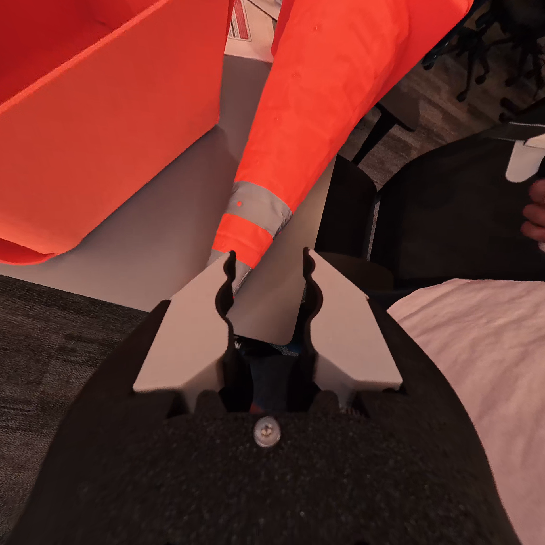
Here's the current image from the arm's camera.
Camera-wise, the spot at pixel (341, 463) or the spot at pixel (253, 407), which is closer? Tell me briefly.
The spot at pixel (341, 463) is closest.
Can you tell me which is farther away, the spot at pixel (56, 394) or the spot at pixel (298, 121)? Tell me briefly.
Farther: the spot at pixel (56, 394)
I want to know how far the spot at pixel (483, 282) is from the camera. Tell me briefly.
Roughly 33.8 centimeters.
